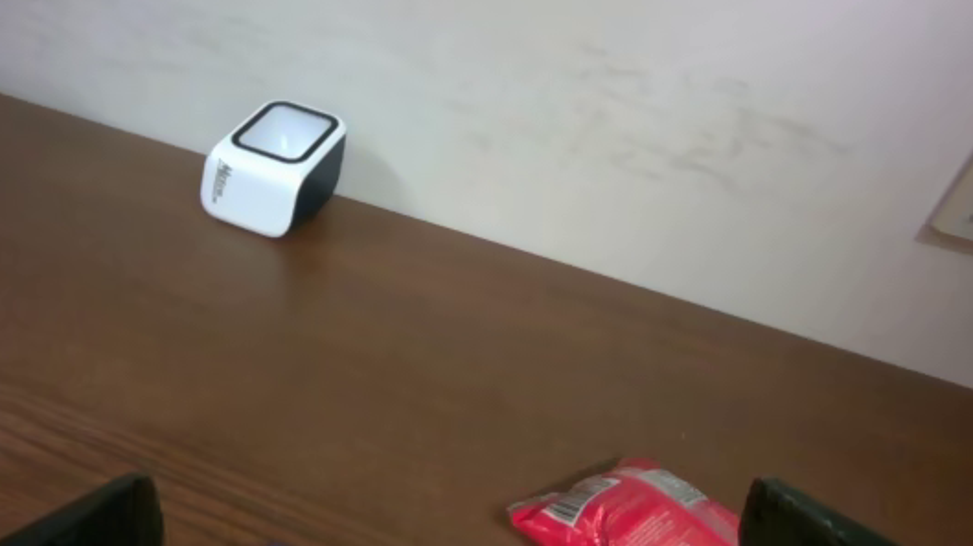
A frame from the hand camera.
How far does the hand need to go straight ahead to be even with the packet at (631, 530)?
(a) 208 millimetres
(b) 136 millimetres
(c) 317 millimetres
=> b
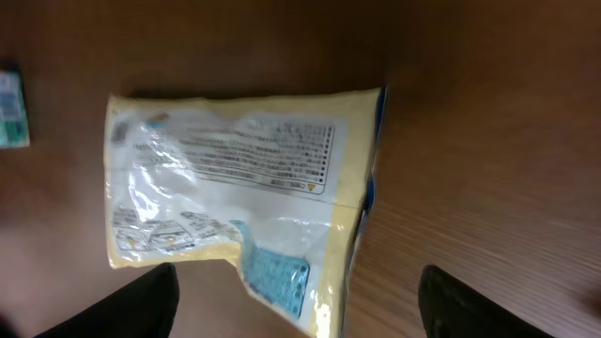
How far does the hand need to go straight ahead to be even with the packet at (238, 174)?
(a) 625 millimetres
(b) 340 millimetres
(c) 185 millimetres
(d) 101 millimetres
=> d
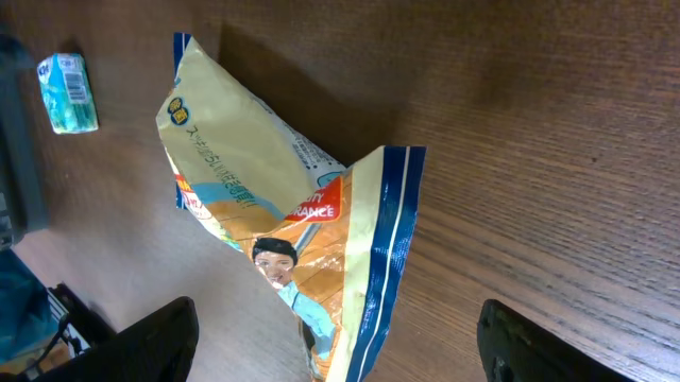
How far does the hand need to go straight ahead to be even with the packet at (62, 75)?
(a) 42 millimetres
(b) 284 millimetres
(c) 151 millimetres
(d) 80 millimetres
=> b
